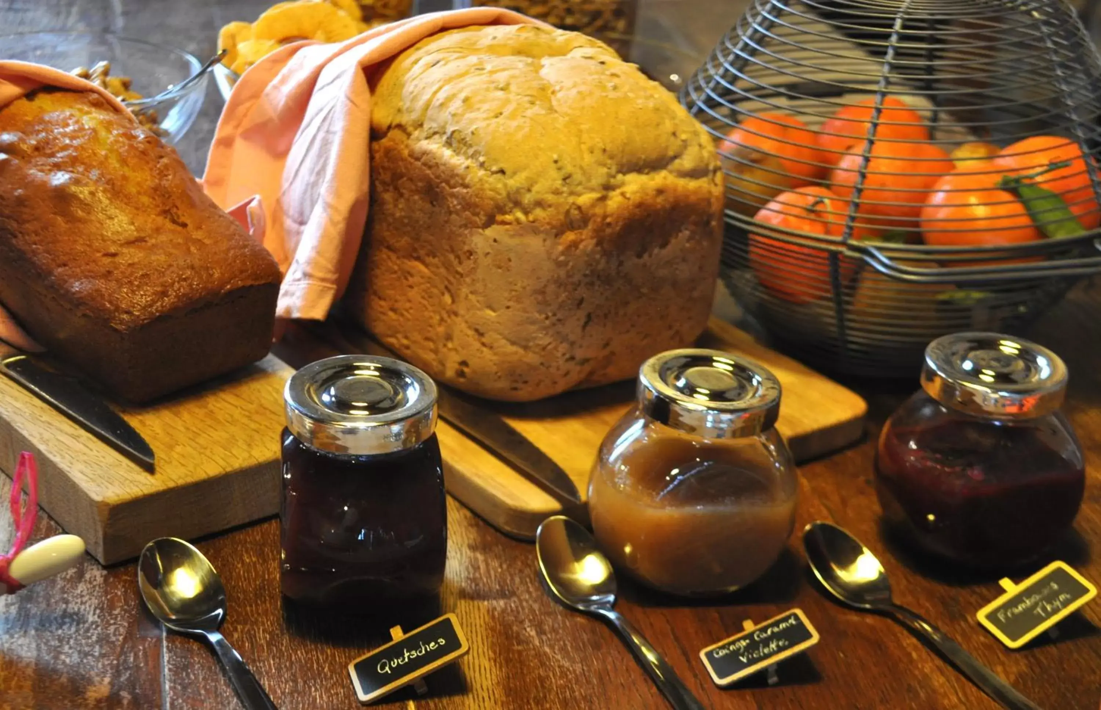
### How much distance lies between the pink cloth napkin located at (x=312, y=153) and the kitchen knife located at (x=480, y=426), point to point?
roughly 16.0 cm

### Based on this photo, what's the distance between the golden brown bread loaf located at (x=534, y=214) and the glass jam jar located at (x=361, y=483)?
roughly 16.6 cm

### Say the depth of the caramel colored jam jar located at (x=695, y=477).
roughly 63.9 cm

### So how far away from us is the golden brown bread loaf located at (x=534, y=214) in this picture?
roughly 71.7 cm

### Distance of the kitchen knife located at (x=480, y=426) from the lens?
roughly 75.1 cm

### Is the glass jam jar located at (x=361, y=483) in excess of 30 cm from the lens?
yes

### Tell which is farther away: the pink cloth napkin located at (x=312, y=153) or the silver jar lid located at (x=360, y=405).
the pink cloth napkin

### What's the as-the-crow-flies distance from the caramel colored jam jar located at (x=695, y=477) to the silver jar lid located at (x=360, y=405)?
roughly 13.7 cm

